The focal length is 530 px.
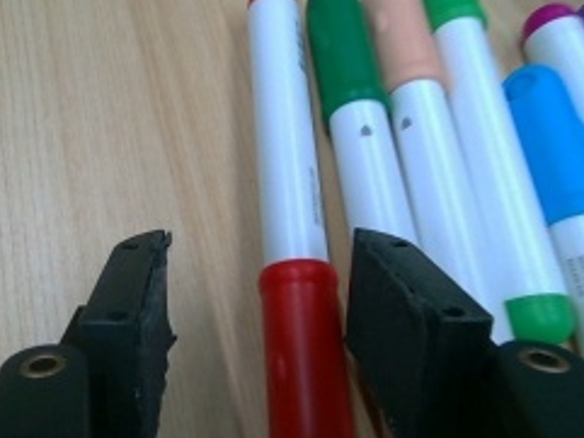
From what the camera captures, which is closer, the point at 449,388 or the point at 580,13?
the point at 449,388

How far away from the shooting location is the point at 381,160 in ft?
0.423

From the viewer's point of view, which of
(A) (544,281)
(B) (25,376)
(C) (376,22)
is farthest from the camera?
(C) (376,22)

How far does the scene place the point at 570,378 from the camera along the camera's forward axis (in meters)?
0.066

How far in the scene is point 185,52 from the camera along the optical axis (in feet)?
0.503

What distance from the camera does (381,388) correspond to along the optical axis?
0.082 meters

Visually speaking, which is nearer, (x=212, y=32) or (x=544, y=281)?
(x=544, y=281)

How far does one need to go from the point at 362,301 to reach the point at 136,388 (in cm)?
3.9

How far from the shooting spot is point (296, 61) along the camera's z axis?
14.2cm

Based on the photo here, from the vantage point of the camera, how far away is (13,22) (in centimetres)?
14.8

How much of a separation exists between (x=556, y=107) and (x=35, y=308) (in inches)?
5.40

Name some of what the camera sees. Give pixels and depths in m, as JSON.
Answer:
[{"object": "red-capped marker", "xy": [294, 308], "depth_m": 0.108}]

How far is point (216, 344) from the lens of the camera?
4.58 inches

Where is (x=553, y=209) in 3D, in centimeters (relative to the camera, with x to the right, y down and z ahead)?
(6.1, -0.2, 13.4)

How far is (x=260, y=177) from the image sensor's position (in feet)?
0.427

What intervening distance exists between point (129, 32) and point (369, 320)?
4.56 inches

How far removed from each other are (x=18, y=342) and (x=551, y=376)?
0.100 m

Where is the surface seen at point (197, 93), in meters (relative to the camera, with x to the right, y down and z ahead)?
(-0.027, -0.036, 0.147)
